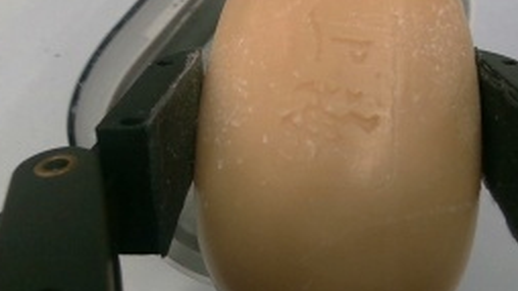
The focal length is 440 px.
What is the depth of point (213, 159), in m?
0.09
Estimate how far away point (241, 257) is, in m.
0.08
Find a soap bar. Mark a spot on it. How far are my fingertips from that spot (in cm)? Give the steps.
Where the fingertips would meet: at (323, 72), depth ≈ 10.8 cm
Soap bar: at (337, 147), depth ≈ 7.7 cm
Forward = object depth - fingertip depth = 7.7 - 10.8 = -3.1 cm
Right of the fingertips ≈ 0.1 cm
Down from the fingertips ≈ 1.4 cm
Total distance = √(forward² + right² + down²) = √((-3.1)² + 0.1² + 1.4²) = 3.4 cm
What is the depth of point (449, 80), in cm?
8.6
